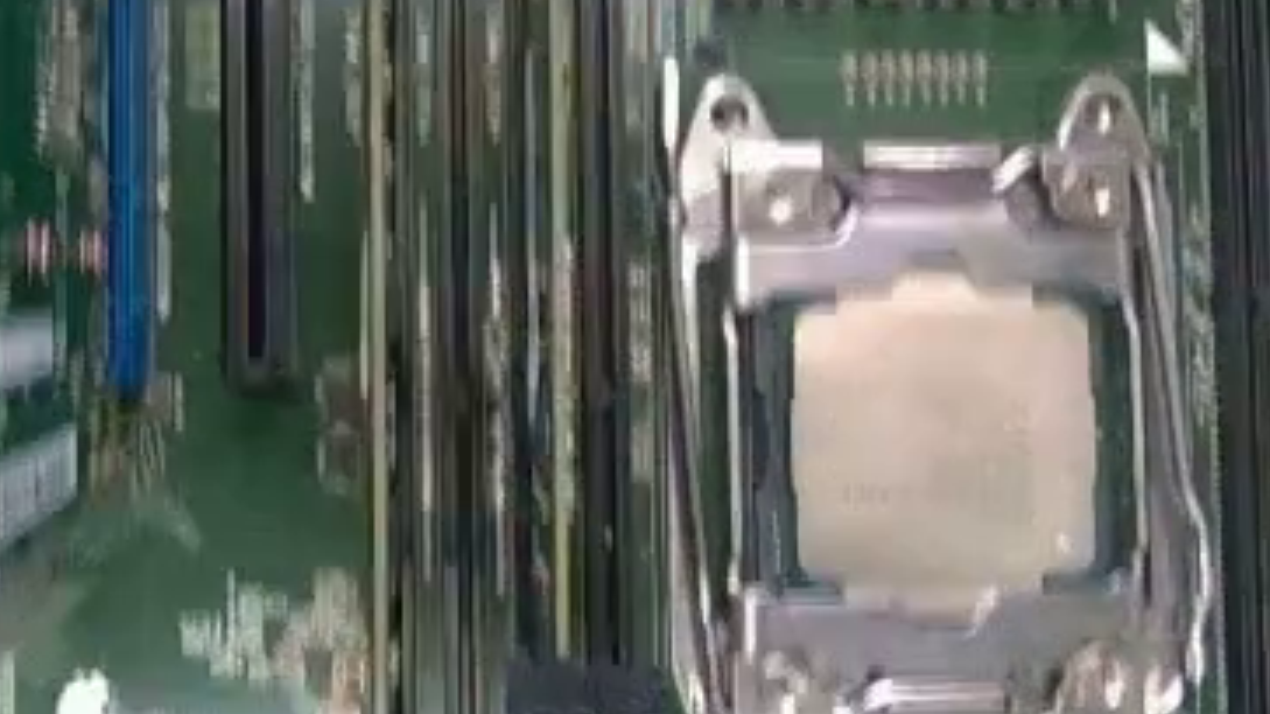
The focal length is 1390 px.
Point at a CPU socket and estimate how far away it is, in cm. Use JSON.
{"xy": [932, 358], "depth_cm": 19.6}
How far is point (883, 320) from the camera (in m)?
0.196
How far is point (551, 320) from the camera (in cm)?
19.8
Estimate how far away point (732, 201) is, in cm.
19.9
